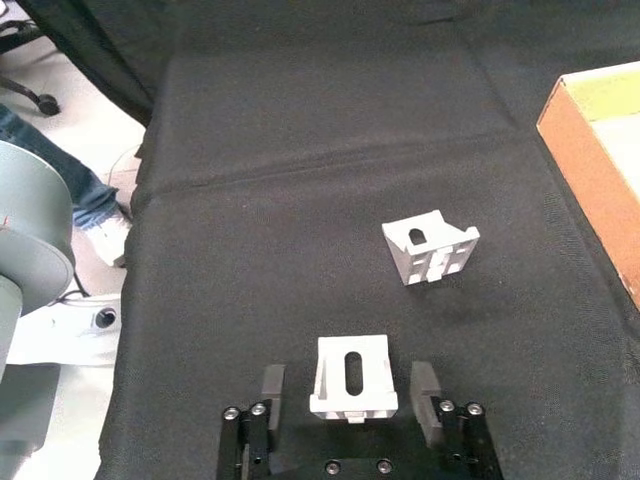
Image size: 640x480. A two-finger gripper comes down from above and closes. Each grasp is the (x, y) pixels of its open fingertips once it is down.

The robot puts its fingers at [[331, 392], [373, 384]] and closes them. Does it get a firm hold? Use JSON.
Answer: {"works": false, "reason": "too_narrow"}

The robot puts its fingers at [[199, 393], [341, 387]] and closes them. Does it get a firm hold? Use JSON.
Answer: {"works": false, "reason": "finger_hits_object"}

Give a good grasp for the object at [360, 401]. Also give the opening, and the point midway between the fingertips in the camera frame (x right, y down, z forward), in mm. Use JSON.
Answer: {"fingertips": [[296, 372], [414, 371]], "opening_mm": 55, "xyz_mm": [17, 62, 185]}

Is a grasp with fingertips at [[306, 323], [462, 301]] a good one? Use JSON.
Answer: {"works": false, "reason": "slips"}

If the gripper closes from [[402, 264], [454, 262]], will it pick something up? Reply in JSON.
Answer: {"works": false, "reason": "too_narrow"}

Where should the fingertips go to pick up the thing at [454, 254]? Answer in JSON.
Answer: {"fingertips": [[409, 204], [437, 311]]}

